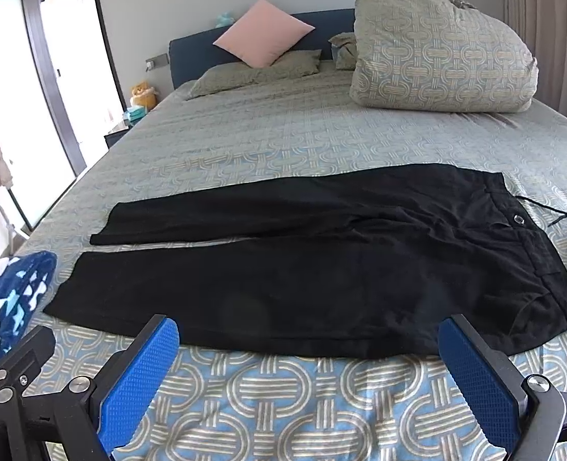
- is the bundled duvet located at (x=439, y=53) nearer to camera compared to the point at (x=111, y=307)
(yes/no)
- no
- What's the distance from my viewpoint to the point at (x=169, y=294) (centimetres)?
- 41.4 centimetres
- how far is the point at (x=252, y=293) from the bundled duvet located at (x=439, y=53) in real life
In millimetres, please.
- 830 millimetres
